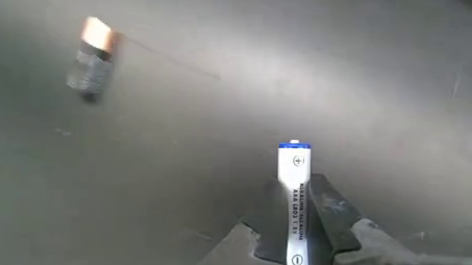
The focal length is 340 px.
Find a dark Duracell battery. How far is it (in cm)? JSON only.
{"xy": [90, 74], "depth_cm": 19.1}
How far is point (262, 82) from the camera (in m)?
0.18
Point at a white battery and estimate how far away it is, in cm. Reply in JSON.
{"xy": [293, 150], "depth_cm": 10.3}
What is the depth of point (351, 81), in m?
0.18
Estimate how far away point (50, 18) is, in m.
0.20
